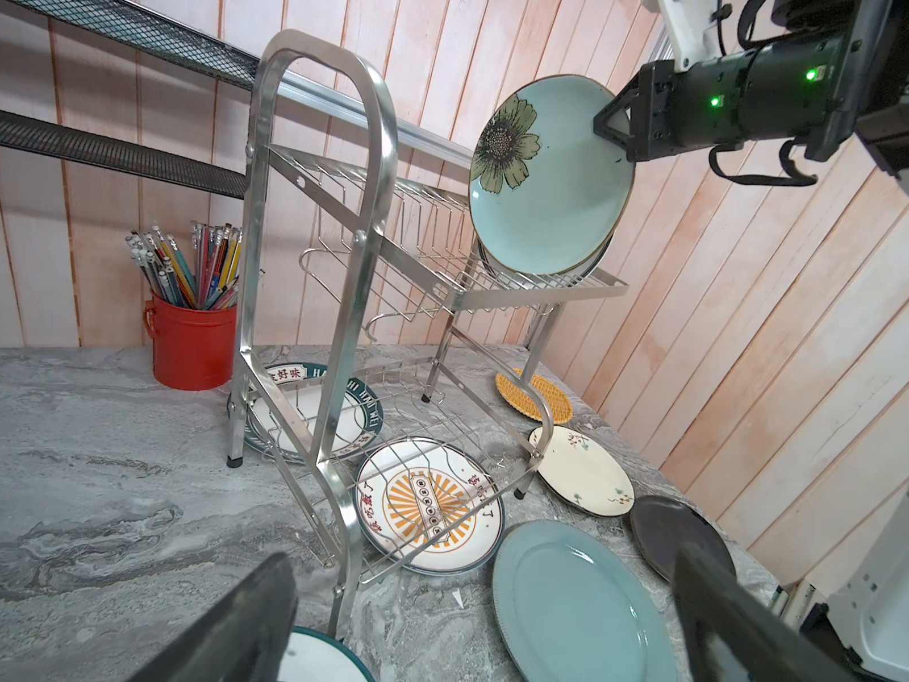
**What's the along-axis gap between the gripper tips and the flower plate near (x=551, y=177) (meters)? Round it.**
0.41 meters.

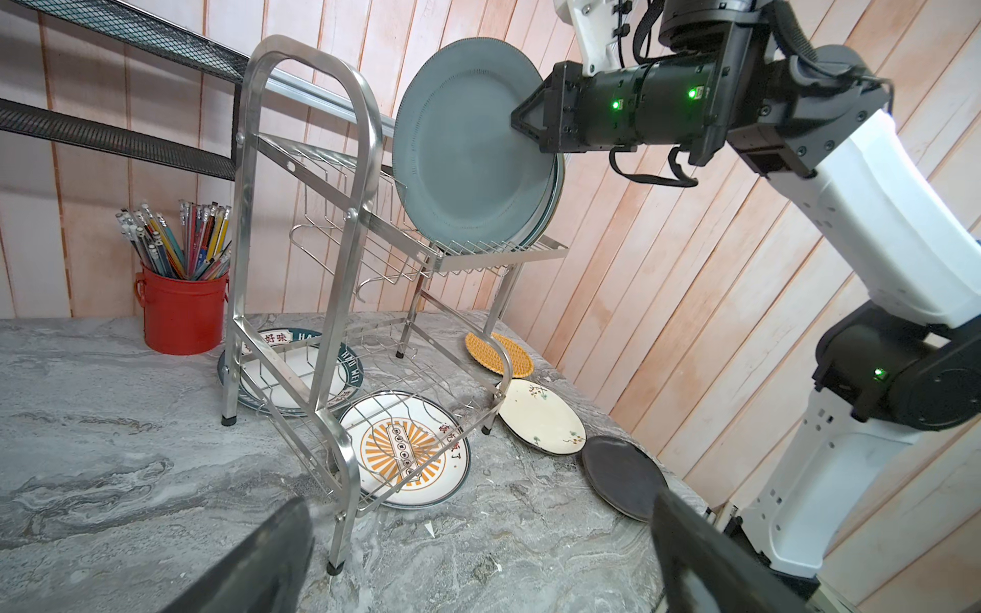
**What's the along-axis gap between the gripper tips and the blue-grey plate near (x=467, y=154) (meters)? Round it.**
0.40 meters.

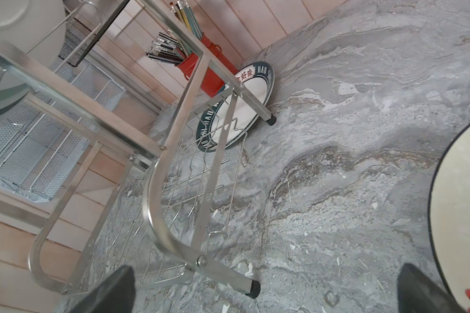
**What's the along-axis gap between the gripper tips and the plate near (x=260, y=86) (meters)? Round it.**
0.43 meters.

